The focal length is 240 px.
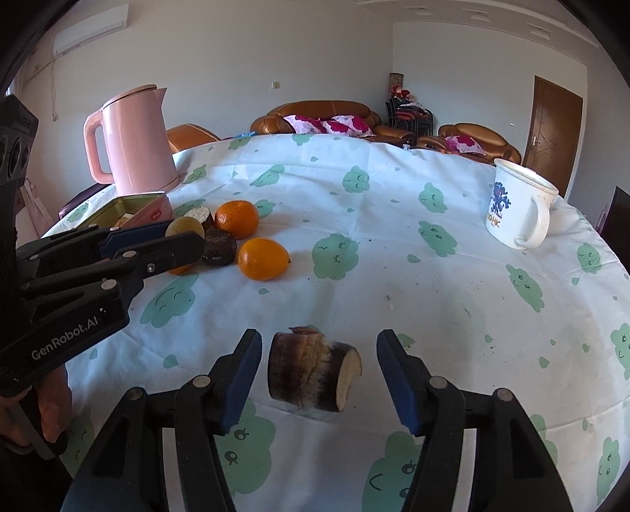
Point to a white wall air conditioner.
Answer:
(91, 33)

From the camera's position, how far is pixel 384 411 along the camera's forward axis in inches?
4.53

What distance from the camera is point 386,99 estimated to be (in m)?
3.412

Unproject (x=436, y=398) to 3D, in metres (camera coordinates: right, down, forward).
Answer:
(0.038, 0.040, 0.063)

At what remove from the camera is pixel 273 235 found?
0.247 metres

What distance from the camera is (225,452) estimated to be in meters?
0.095

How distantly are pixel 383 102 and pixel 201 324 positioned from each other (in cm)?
462.7

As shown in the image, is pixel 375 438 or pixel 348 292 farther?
pixel 348 292

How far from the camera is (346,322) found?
16.4cm

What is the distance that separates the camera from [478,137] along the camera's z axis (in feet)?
8.198

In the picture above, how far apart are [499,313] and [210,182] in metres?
0.462

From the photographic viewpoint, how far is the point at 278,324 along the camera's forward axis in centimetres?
16.4

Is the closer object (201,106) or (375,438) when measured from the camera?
(375,438)

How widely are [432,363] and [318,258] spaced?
0.130 metres

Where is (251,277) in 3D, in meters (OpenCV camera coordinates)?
(-0.053, 0.005, 0.188)

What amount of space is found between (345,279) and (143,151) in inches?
16.65

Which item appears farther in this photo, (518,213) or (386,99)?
(386,99)

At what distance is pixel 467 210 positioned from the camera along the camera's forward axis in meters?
0.304
